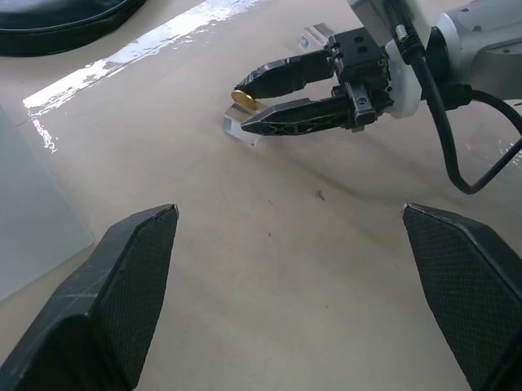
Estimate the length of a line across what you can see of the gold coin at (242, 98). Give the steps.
True size ≈ 2.1 cm
Edges: (231, 93), (256, 105)
Size in pixels = √((256 - 231)² + (105 - 93)²) = 28 px
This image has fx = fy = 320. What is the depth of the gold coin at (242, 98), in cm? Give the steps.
Depth = focal length × true size / size in pixels = 320 × 2.1 / 28 = 24.0 cm
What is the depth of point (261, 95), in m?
0.249
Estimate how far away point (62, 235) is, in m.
0.195
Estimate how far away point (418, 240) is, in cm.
9.2
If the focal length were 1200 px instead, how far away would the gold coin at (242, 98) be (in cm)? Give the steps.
Depth = focal length × true size / size in pixels = 1200 × 2.1 / 28 = 90.0 cm
